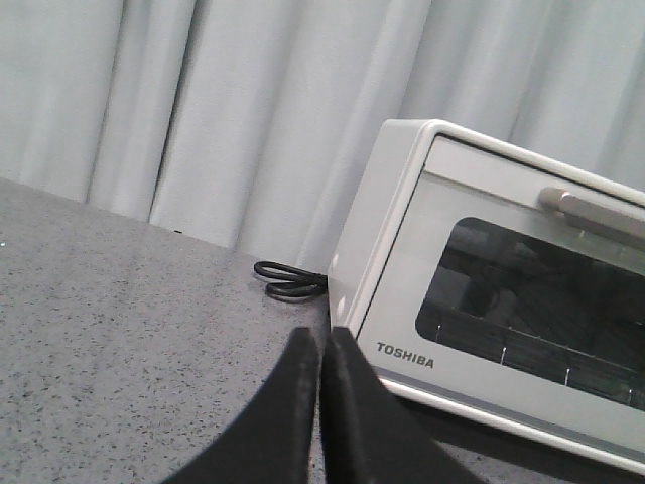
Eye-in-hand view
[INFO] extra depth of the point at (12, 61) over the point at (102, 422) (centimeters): 29
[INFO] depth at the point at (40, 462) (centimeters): 23
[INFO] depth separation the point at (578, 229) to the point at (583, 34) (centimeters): 27
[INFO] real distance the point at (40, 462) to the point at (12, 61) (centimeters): 49
